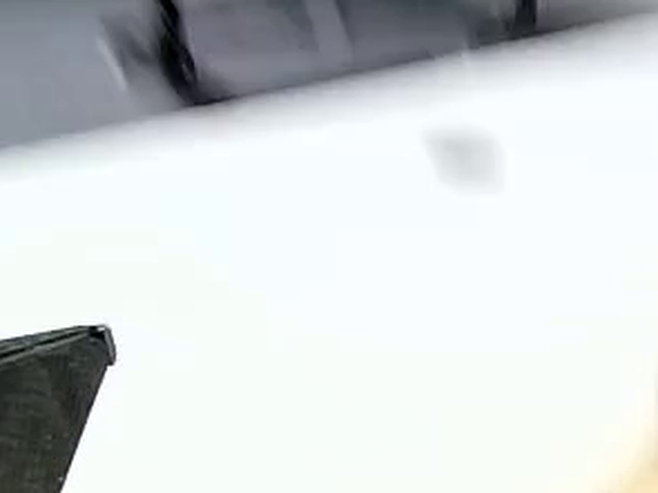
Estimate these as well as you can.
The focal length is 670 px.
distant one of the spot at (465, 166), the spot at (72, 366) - The spot at (465, 166).
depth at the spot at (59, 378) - 9.3 centimeters.
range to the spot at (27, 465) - 8.5 centimeters.
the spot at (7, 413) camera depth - 8.3 centimeters.
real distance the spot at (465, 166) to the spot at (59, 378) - 37.5 centimeters.
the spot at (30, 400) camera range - 8.7 centimeters.
